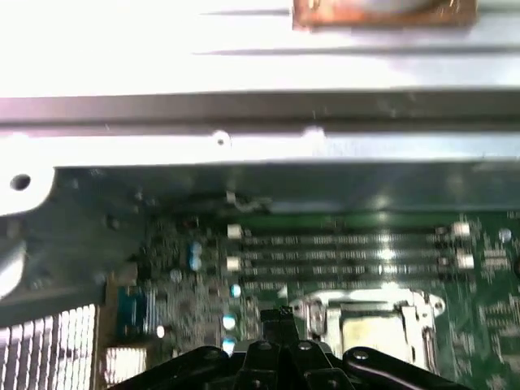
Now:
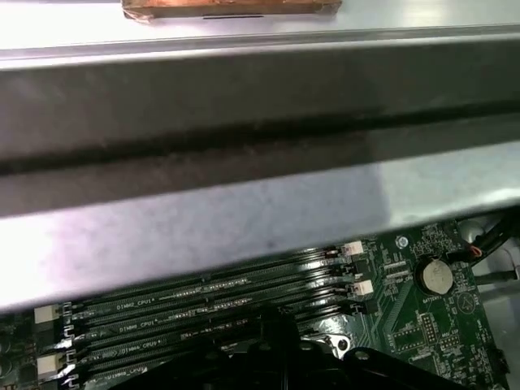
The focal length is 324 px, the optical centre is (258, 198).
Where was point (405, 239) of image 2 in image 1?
[509, 233]
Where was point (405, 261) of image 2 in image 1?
[505, 251]
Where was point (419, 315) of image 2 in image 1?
[512, 298]
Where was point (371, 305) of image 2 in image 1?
[470, 276]
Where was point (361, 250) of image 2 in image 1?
[466, 233]
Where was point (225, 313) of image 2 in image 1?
[348, 259]
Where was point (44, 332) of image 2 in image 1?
[233, 242]
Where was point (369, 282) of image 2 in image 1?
[471, 257]
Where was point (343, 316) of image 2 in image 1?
[442, 282]
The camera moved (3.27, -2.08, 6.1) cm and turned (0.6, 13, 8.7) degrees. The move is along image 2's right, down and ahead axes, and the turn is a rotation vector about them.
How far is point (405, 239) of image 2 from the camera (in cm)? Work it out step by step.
Match in image 1: (509, 233)
Lens distortion: small
Corrected for the turn = (509, 233) rotated by (-0.6, -13, -8.7) degrees = (410, 203)
Disparity in y = 203 − 239 = -36 px
Pixels from centre = 203 − 198 = 5 px
Depth = (focal length × move down − pixels from centre × move ahead) ÷ disparity = (324 × (-2.08) − 5 × 6.1) ÷ (-36) = (-673.92 − 30.5) ÷ (-36) = -704.42 ÷ (-36) = 19.6 cm
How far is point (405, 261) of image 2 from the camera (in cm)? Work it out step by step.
Match in image 1: (505, 251)
Lens distortion: small
Corrected for the turn = (505, 251) rotated by (-0.6, -13, -8.7) degrees = (409, 219)
Disparity in y = 219 − 261 = -42 px
Pixels from centre = 219 − 198 = 21 px
Depth = (focal length × move down − pixels from centre × move ahead) ÷ disparity = (324 × (-2.08) − 21 × 6.1) ÷ (-42) = (-673.92 − 128.1) ÷ (-42) = -802.02 ÷ (-42) = 19.1 cm
